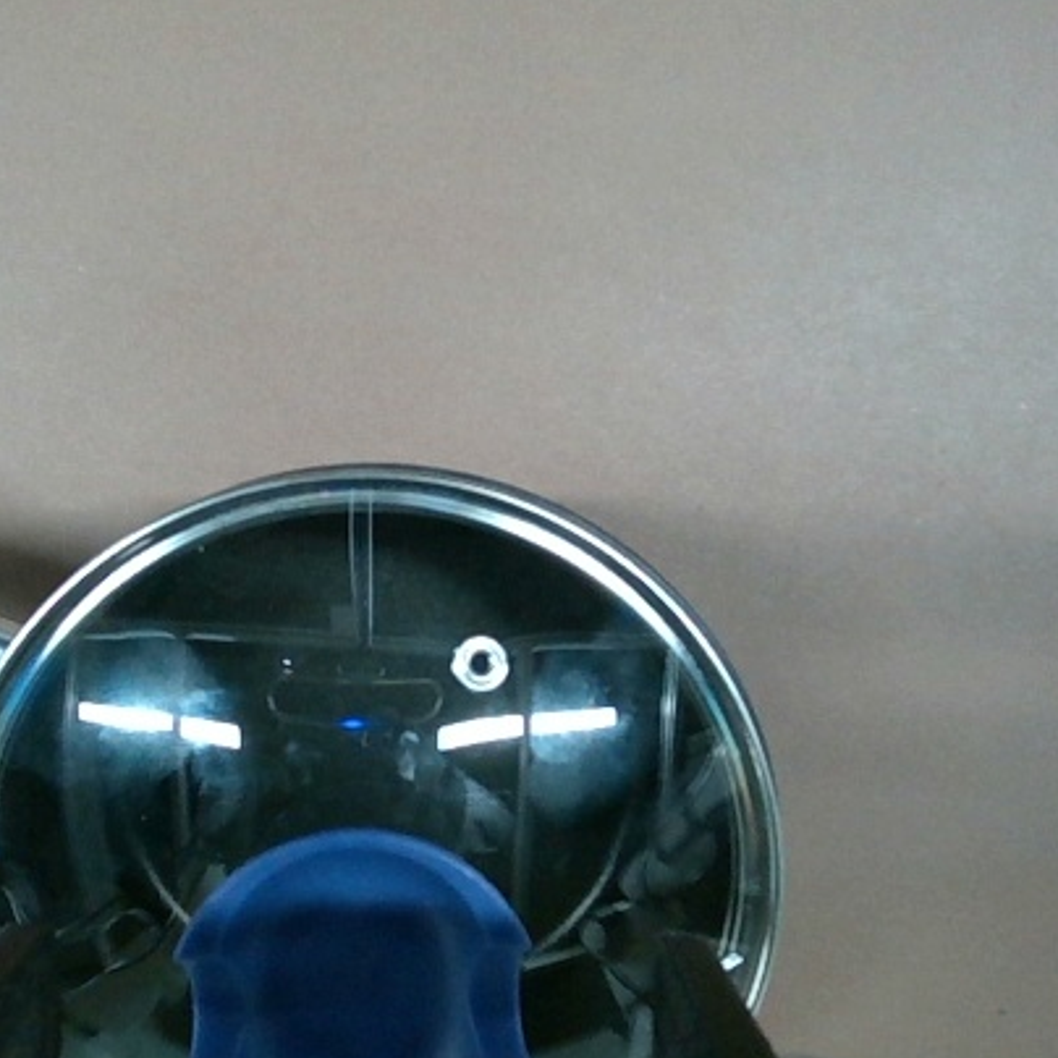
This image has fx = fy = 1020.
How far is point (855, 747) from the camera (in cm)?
29.4
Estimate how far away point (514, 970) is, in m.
0.164
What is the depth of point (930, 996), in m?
0.305
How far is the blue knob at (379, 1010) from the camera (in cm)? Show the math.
Actual span ~ 5.2 cm
Endpoints: (192, 1025), (518, 999)
Span in the image = sqrt((518 - 192)**2 + (1025 - 999)**2) = 327 px
Depth = focal length * actual span / span in the image = 1020 * 5.2 / 327 = 16.2 cm
